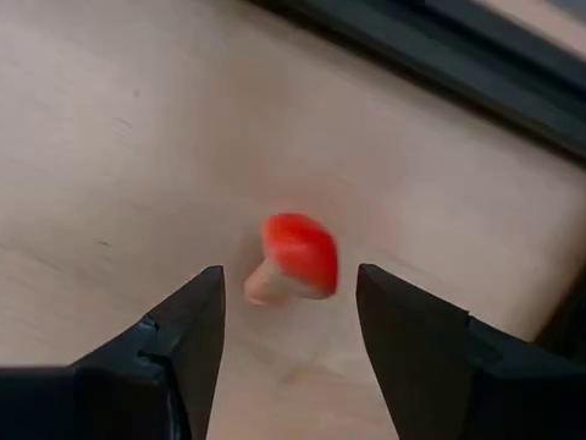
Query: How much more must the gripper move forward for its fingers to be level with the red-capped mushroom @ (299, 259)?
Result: 15 mm
